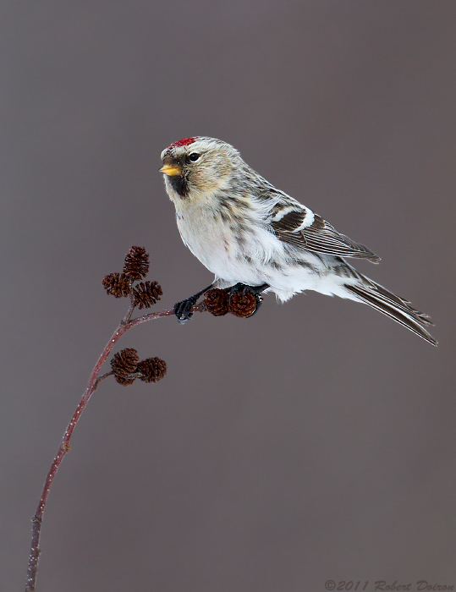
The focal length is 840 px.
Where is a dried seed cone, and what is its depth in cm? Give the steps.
Location: (124, 365)
Opposite edges: (121, 384), (129, 348)
Span in the image = sqrt((129 - 121)^2 + (384 - 348)^2) = 37 px
Real span: about 1.3 cm
Depth = focal length * real span / span in the image = 840 * 1.3 / 37 = 29.5 cm
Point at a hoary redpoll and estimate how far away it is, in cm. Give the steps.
Location: (264, 233)
Opposite edges: (162, 170), (434, 342)
Span in the image = sqrt((434 - 162)^2 + (342 - 170)^2) = 322 px
Real span: about 14.1 cm
Depth = focal length * real span / span in the image = 840 * 14.1 / 322 = 36.8 cm
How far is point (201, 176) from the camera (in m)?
0.361
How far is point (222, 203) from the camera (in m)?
0.362
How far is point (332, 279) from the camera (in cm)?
39.7
